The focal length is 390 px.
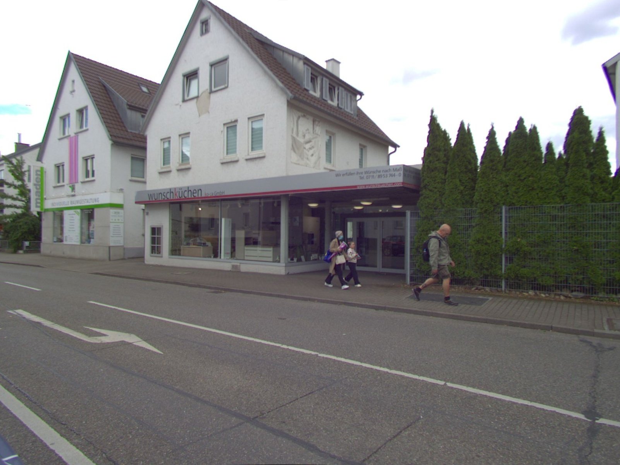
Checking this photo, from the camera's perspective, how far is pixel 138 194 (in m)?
22.6

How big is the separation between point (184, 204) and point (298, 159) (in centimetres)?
714

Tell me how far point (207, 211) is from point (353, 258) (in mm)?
10811

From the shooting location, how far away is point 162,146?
727 inches

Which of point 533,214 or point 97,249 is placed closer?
point 533,214

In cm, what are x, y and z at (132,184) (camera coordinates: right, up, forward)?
(-1051, 279, 2226)

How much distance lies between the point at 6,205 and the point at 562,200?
144 feet

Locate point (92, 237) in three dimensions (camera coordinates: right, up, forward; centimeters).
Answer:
(-1441, -30, 2469)

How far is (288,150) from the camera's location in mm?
14048

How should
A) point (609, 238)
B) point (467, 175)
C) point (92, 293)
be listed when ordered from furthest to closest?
point (467, 175)
point (92, 293)
point (609, 238)

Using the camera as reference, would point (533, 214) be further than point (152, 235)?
No

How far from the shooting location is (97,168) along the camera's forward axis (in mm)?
21972

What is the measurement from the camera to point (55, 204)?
82.4ft

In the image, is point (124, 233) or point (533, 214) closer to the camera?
point (533, 214)

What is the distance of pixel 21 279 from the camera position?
481 inches

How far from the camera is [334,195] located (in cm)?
1514

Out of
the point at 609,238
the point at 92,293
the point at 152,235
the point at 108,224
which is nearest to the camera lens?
the point at 609,238

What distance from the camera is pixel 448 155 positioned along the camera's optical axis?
11.2m

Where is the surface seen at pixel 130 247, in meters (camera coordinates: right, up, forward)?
(-10.59, -0.89, 22.08)

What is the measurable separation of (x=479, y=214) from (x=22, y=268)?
19.0 metres

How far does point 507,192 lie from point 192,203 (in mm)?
14066

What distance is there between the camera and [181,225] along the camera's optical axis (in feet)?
60.6

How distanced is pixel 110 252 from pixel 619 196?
2179 centimetres
